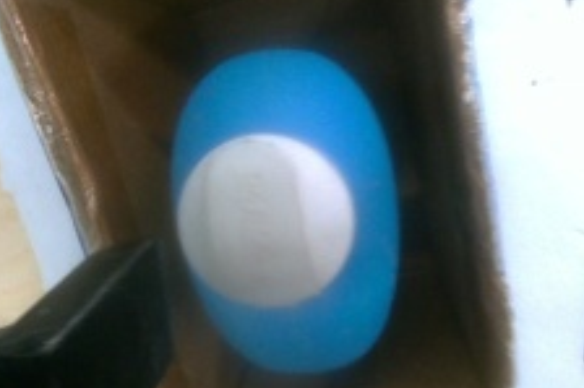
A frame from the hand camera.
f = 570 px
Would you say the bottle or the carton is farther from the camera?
the carton

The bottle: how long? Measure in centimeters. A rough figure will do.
8 centimeters

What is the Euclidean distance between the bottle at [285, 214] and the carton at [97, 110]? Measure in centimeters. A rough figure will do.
8 centimeters

